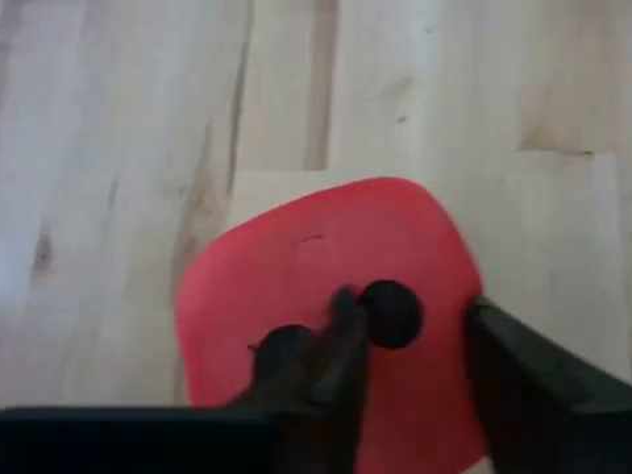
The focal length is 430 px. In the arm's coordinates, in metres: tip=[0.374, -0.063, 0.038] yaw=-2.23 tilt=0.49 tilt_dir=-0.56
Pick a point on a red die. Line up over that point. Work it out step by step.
Red die: pixel (324, 295)
Where the gripper would land: (417, 315)
Error right in the picture ≈ -0.024 m
Error up in the picture ≈ 0.004 m
Picture right, in the arm's axes = (cos(yaw), sin(yaw)) = (cos(-2.23), sin(-2.23)) = (-0.612, -0.790)
Picture up, in the arm's axes = (-sin(yaw), cos(yaw)) = (0.790, -0.612)
Move = error right × picture right + error up × picture up = -0.024 × (-0.612, -0.790) + 0.004 × (0.790, -0.612) = (0.018, 0.017) m
Target = tip + move = (0.374, -0.063) + (0.018, 0.017) = (0.392, -0.046) m
Length of the move = √(0.018² + 0.017²) = 0.025 m
Lined up before moving (within 0.02 m)? 0.025 ≥ 0.02, so no
